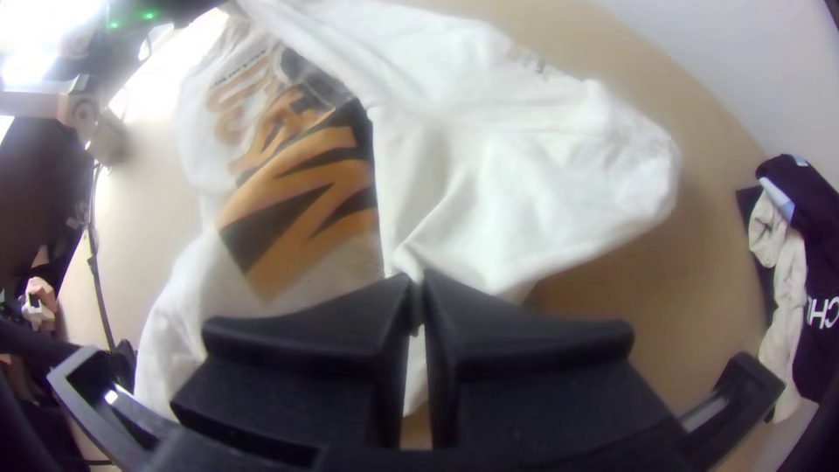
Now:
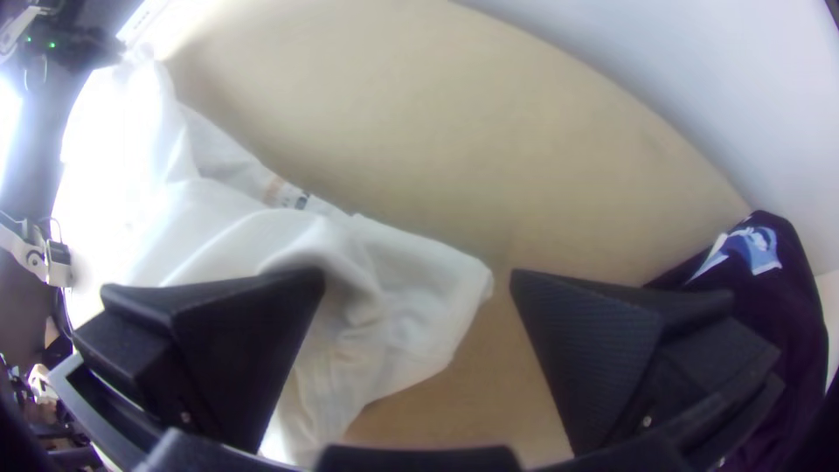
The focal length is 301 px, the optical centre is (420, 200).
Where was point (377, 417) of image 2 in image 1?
[597, 261]
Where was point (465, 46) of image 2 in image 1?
[610, 33]
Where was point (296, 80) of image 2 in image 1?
[495, 16]
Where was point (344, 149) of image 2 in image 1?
[549, 60]
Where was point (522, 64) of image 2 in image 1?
[644, 52]
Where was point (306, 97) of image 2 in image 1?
[508, 27]
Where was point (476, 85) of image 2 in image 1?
[623, 54]
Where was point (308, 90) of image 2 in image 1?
[508, 24]
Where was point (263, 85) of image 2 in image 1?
[462, 12]
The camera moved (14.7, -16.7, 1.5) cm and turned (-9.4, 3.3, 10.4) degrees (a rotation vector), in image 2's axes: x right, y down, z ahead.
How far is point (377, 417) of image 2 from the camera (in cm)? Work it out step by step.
Same point in image 1: (597, 261)
Lens distortion: too large to triangulate
Depth ≈ 17.5 cm
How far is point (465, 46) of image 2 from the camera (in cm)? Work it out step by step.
Same point in image 1: (610, 33)
Lens distortion: too large to triangulate
Depth ≈ 24.9 cm
